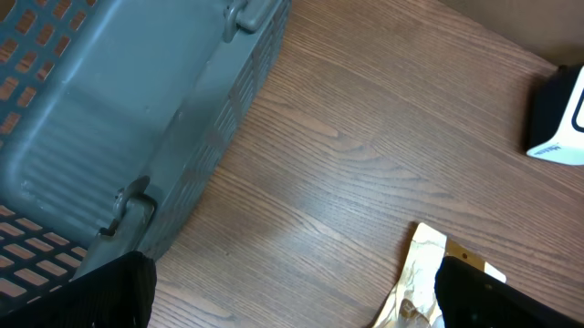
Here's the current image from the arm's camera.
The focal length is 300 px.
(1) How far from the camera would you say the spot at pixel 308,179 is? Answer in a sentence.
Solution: The depth of the spot at pixel 308,179 is 0.411 metres.
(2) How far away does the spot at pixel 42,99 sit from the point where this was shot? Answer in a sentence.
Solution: The image puts the spot at pixel 42,99 at a depth of 0.367 metres.
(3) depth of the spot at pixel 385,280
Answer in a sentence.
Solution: The spot at pixel 385,280 sits 0.404 metres from the camera.
